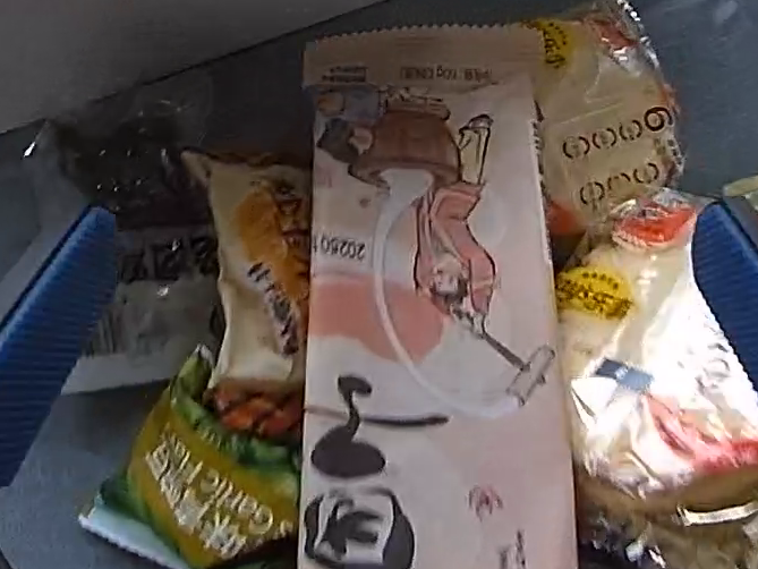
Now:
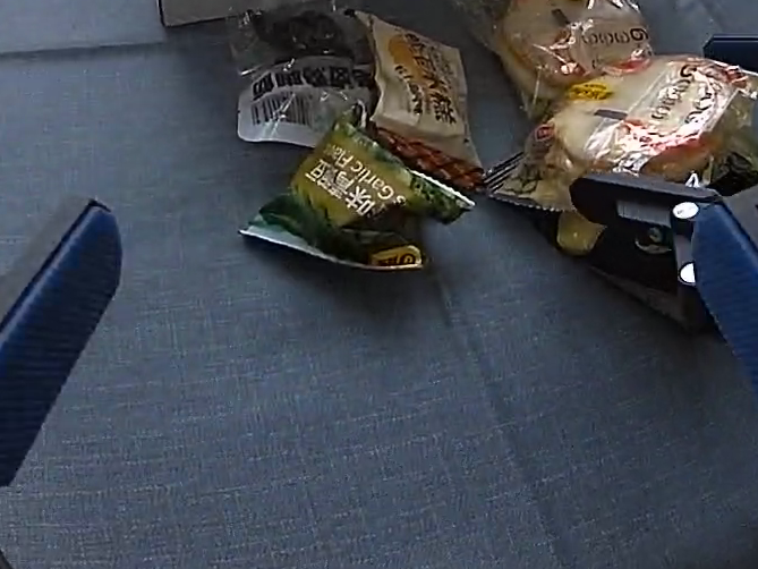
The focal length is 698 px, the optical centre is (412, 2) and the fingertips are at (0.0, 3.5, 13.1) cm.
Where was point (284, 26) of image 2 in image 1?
[96, 155]
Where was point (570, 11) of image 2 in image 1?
[551, 89]
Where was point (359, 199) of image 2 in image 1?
[222, 535]
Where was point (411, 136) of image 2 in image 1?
[286, 400]
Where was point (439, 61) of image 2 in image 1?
[326, 229]
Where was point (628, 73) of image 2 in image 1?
[655, 250]
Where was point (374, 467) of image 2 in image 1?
out of view
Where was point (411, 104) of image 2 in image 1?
[280, 340]
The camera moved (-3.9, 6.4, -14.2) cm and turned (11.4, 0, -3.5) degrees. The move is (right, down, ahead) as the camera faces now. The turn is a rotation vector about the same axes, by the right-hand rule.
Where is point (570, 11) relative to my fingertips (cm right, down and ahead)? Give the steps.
In image 1: (551, 89)
Lens distortion: small
Without the rotation = (551, 89) rotated by (-11.4, 0, 3.5) degrees = (547, 244)
Disparity in y = 244 - 11 = 233 px
Pixels from centre = 244 - 2 = 242 px
Depth = (focal length * move down - pixels from centre * move ahead) / disparity = (698 * 6.4 - 242 * (-14.2)) / 233 = (4467.2 - (-3436.4)) / 233 = 7903.6 / 233 = 33.9 cm
Right of the camera = (x - centre x) * depth / focal length = (570 - 412) * 33.9 / 698 = 7.7 cm
Down from the camera = (y - centre y) * depth / focal length = (11 - 2) * 33.9 / 698 = 0.4 cm
Offset = (right, down, depth) - fingertips = (7.7, 0.4, 33.9) - (0.0, 3.5, 13.1) = (7.7, -3.1, 20.8) cm
Between the fingers? no
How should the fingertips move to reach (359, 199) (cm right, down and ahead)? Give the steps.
In image 1: (222, 535)
Lens distortion: too large to triangulate
Depth by eye: about 23.0 cm
Right of the camera: about -1.8 cm
Down from the camera: about 6.7 cm
Offset = (right, down, depth) - fingertips = (-1.8, 6.7, 23.0) - (0.0, 3.5, 13.1) = (-1.8, 3.2, 9.9) cm
Between the fingers? no
